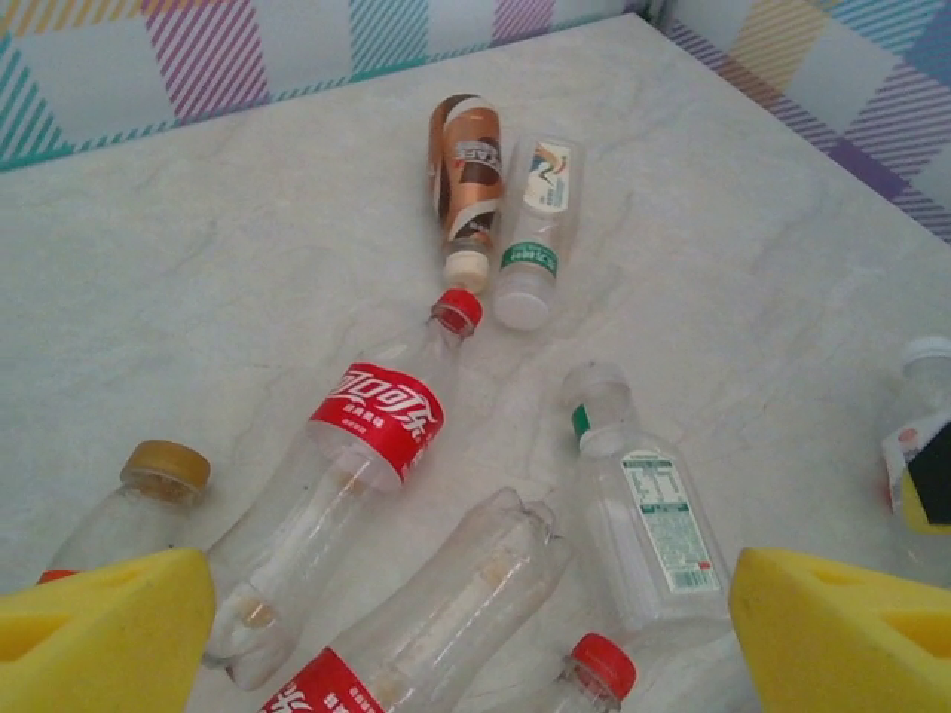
The z-distance from the camera to the white-labelled bottle at [546, 170] is 43.1 cm.
The span of the white-labelled bottle at [546, 170] from edge to edge is 5.2 cm.
The image puts the white-capped bottle at [656, 556] at a depth of 27.5 cm.
